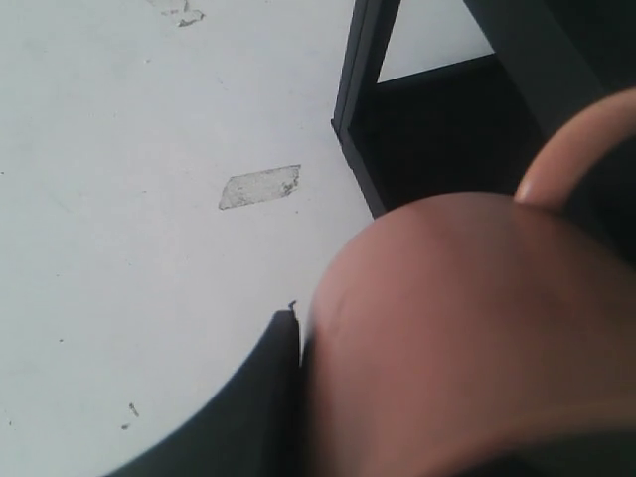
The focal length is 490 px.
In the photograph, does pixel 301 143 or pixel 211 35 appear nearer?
pixel 301 143

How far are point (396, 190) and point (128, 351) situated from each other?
0.168 m

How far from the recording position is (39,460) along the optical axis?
8.95 inches

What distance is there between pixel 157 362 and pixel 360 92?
18.1 cm

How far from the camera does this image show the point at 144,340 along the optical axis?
25.5 cm

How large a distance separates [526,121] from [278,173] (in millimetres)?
161

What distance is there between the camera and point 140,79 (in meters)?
0.331

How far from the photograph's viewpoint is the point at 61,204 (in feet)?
0.937

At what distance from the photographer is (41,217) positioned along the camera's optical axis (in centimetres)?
28.1

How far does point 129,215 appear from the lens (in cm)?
28.6

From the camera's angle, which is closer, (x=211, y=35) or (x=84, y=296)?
(x=84, y=296)

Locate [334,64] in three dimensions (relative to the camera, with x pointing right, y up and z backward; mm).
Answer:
(13, 109, -350)

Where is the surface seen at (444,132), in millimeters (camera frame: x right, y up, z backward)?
(80, 52, -304)

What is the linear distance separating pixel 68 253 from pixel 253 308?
4.24 inches

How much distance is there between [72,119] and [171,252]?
0.377 feet

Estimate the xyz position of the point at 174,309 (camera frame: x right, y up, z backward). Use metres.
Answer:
(-0.076, -0.050, -0.263)

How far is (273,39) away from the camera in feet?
1.170

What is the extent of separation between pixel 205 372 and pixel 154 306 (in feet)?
0.148

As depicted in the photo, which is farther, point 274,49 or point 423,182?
point 274,49

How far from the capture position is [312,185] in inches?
11.96

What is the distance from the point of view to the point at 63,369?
0.246 metres

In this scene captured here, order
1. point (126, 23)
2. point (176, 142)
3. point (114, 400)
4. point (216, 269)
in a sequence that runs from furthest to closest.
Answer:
point (126, 23) > point (176, 142) > point (216, 269) > point (114, 400)

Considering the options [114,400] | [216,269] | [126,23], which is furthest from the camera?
[126,23]
